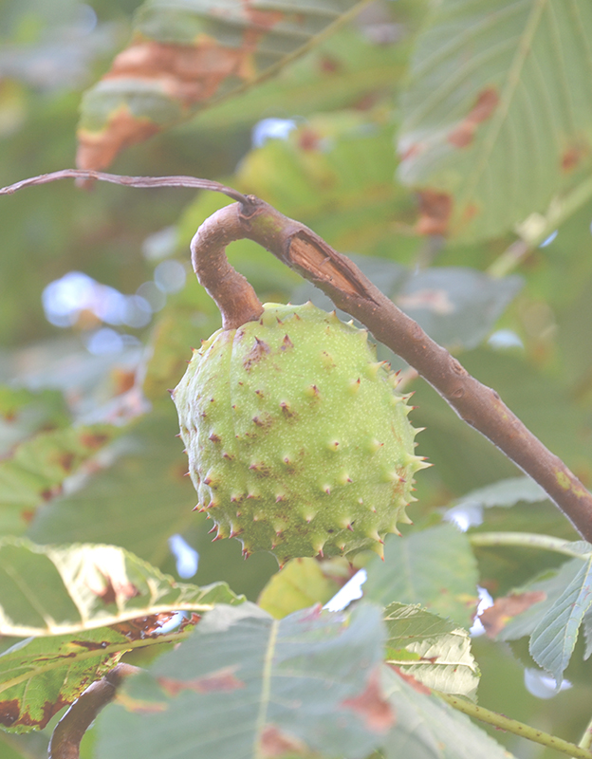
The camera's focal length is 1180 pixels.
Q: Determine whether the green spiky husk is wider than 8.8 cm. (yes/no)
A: no
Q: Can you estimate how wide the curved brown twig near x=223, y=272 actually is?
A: 0.7 cm
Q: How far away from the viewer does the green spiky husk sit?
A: 22.7 cm
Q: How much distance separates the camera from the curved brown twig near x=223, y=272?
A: 23.2 cm
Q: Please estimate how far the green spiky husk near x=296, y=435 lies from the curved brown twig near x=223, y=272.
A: 3.5 cm
